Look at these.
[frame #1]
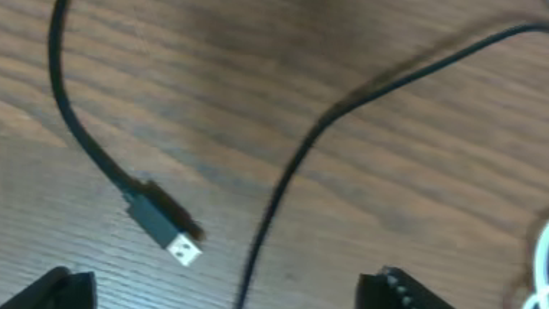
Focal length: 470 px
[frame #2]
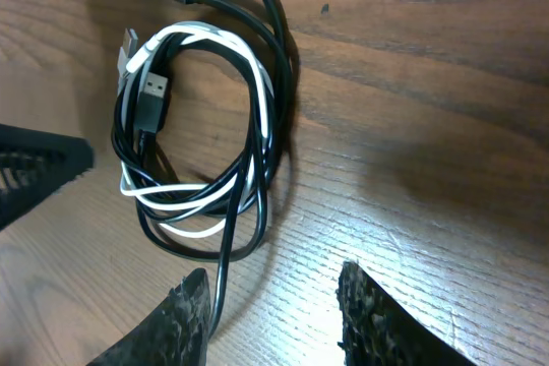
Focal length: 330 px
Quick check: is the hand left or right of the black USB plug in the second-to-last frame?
right
